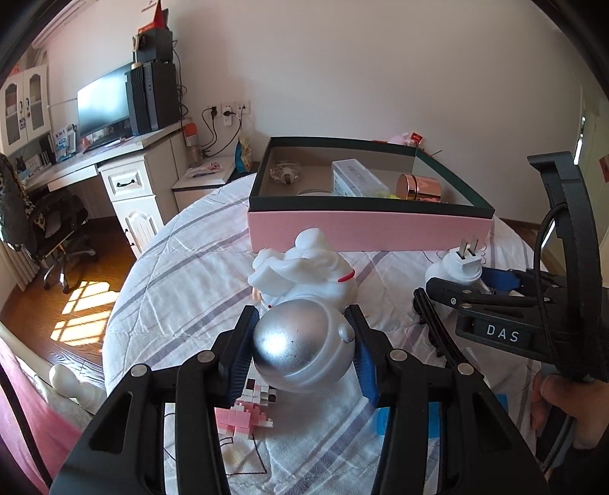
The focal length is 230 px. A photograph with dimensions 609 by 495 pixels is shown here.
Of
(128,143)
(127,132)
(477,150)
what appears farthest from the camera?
(477,150)

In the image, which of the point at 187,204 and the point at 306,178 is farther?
the point at 187,204

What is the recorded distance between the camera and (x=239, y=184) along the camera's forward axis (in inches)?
13.69

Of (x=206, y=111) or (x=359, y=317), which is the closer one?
(x=359, y=317)

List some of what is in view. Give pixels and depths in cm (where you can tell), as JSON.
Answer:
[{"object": "pink-and-white brick model", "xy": [247, 411], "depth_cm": 10.1}, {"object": "monitor", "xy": [102, 102]}, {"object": "office chair", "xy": [50, 228]}]

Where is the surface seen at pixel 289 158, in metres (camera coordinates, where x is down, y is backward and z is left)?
(-0.163, -0.394, 0.018)

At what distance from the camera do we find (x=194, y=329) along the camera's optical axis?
156 mm

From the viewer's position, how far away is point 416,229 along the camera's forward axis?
217mm

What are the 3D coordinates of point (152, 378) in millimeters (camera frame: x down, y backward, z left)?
(45, -62, 52)

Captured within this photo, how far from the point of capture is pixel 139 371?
0.060 m

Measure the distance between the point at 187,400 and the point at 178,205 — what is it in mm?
1244

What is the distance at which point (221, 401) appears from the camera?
6.1 cm

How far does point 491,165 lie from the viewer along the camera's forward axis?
1337 millimetres

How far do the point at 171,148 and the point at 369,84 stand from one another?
114.3cm

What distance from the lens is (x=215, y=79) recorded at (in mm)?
1006

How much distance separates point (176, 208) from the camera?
3.617 ft

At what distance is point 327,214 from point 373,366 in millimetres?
152

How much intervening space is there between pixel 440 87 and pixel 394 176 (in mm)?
1323
